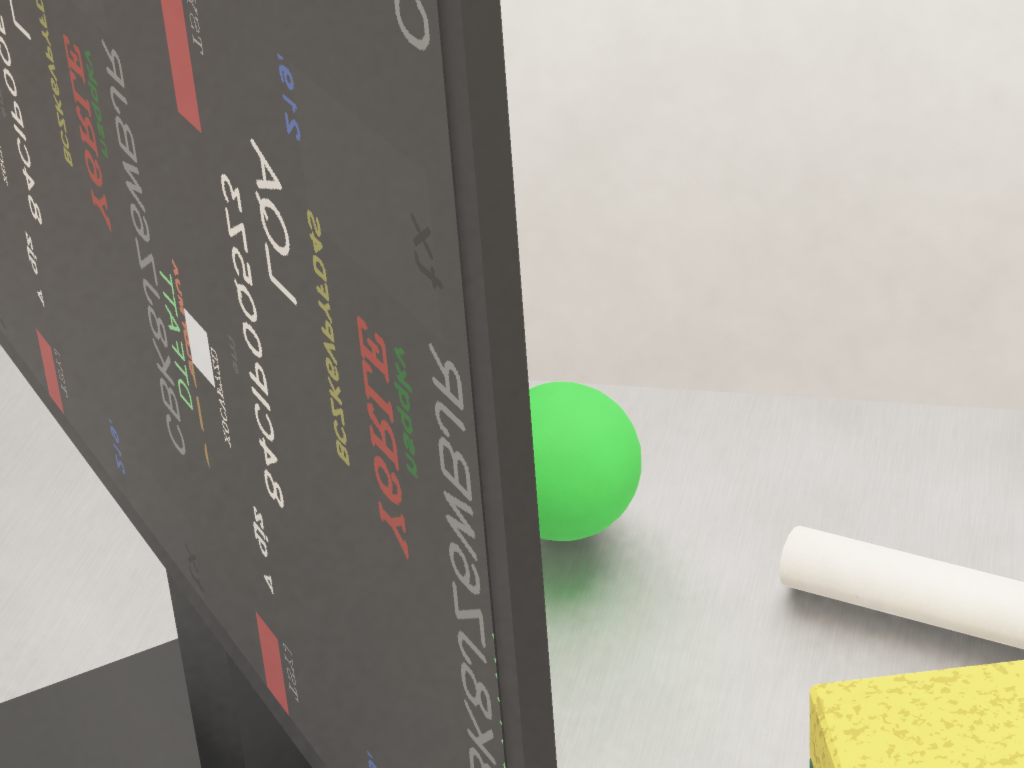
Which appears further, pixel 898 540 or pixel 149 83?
pixel 898 540

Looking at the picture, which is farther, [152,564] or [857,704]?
[152,564]

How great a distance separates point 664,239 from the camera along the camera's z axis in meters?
1.22

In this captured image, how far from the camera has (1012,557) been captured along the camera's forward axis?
950mm

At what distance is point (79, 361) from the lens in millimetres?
782

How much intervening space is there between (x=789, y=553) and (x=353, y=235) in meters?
0.46

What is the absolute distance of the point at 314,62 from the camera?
0.49 metres

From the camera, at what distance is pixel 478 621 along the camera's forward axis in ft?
1.67

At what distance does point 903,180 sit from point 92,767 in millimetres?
529

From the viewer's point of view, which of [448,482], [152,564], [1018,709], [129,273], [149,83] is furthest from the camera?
[152,564]

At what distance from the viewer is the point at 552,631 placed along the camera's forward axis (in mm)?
928

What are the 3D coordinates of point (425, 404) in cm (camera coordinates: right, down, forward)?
(-1.8, 0.4, 49.6)

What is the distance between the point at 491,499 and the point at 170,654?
46.2 centimetres

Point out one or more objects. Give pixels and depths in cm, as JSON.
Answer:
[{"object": "ball", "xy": [581, 459], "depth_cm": 93.9}]

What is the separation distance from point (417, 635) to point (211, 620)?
0.639ft

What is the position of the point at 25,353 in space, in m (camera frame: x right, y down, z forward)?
(-0.180, -0.011, 0.859)

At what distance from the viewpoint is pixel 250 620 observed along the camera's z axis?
26.92 inches

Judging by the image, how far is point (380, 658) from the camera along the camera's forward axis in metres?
0.58
